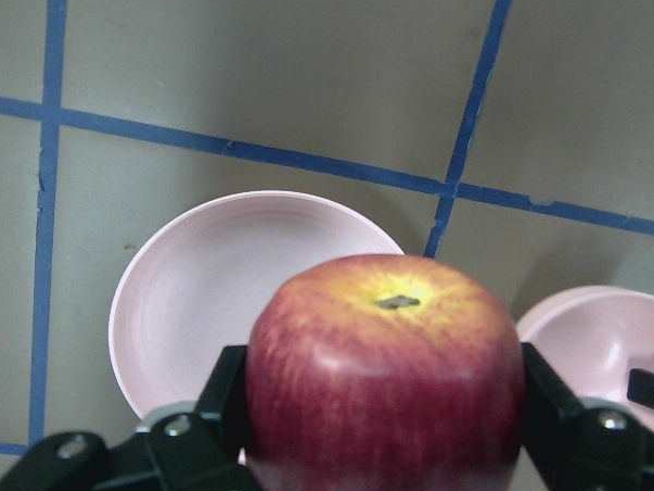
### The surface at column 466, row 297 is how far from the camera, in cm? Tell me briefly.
The surface at column 466, row 297 sits 13.7 cm from the camera.

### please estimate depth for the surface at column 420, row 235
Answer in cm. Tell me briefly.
Looking through the camera, the surface at column 420, row 235 is about 32.8 cm away.

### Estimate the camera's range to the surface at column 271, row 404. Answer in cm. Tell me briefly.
In camera coordinates, the surface at column 271, row 404 has a depth of 12.1 cm.

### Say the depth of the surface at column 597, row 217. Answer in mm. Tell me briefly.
The depth of the surface at column 597, row 217 is 333 mm.

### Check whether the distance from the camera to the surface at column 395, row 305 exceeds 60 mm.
Yes

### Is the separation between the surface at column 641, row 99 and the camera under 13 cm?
No

